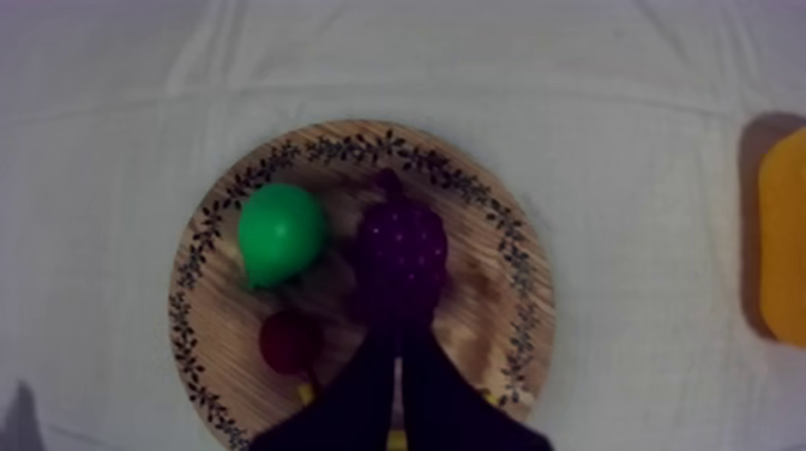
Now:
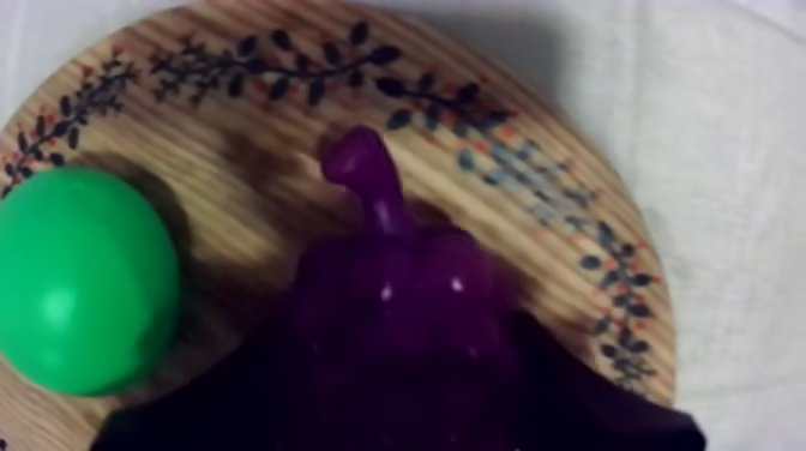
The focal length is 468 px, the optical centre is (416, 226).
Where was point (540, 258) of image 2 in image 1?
[467, 216]
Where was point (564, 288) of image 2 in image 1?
[481, 229]
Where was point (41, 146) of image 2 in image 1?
[249, 180]
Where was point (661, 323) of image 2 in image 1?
[532, 243]
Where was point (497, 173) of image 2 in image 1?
[446, 183]
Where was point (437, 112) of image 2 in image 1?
[421, 162]
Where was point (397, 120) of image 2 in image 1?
[406, 166]
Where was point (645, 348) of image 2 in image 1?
[527, 256]
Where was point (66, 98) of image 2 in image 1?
[263, 160]
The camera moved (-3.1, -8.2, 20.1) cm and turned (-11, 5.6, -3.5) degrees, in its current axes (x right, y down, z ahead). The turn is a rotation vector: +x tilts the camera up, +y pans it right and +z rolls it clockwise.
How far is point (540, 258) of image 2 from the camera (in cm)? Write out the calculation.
Same point in image 1: (467, 216)
Lens distortion: small
With the camera's turn undone = (467, 216) rotated by (11, -5.6, 3.5) degrees = (425, 127)
Shift in y = 127 - 258 = -131 px
Pixels from centre = 127 - 226 = -99 px
Depth = (focal length * move down - pixels from centre * move ahead) / shift = (468 * (-8.2) - (-99) * 20.1) / (-131) = (-3837.6 - (-1989.9)) / (-131) = -1847.7 / (-131) = 14.1 cm
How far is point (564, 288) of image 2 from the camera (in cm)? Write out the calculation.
Same point in image 1: (481, 229)
Lens distortion: small
With the camera's turn undone = (481, 229) rotated by (11, -5.6, 3.5) degrees = (438, 141)
Shift in y = 141 - 288 = -147 px
Pixels from centre = 141 - 226 = -85 px
Depth = (focal length * move down - pixels from centre * move ahead) / shift = (468 * (-8.2) - (-85) * 20.1) / (-147) = (-3837.6 - (-1708.5)) / (-147) = -2129.1 / (-147) = 14.5 cm
